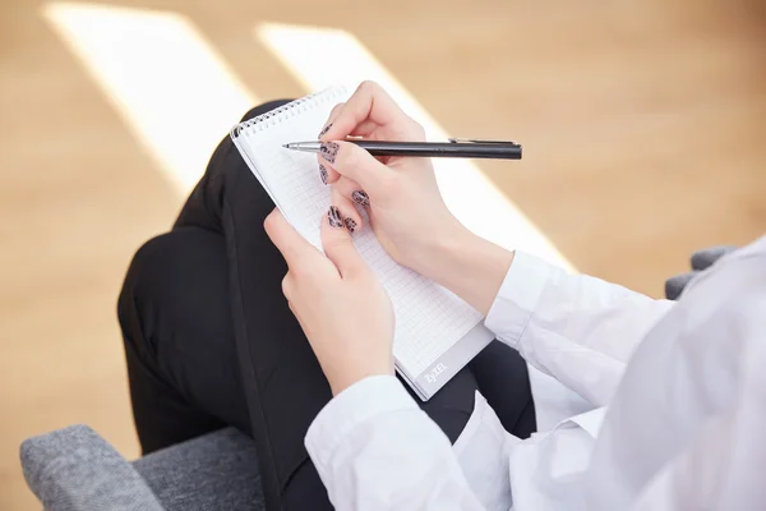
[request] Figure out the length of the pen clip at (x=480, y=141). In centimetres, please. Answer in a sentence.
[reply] The real-world length of the pen clip at (x=480, y=141) comes to approximately 4.1 cm.
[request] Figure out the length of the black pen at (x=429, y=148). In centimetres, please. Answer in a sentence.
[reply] The real-world length of the black pen at (x=429, y=148) comes to approximately 13.7 cm.
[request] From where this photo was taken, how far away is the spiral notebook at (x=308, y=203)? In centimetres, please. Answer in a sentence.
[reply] The picture puts the spiral notebook at (x=308, y=203) at a depth of 71.9 cm.
